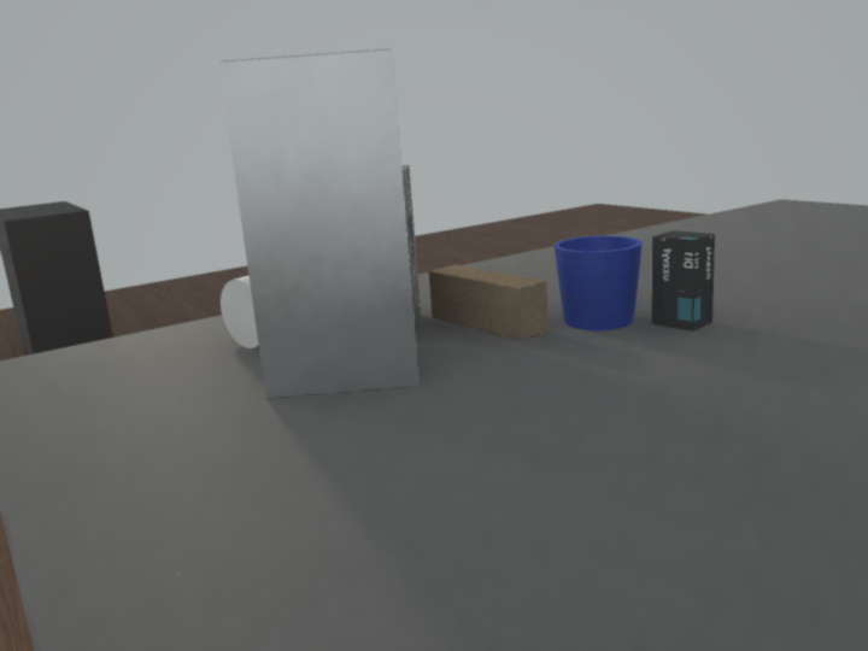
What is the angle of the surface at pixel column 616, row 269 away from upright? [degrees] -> 5
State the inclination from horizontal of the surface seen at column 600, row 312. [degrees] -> 83
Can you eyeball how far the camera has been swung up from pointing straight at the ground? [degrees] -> 74
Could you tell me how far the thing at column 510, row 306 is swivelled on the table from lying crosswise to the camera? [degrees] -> 51
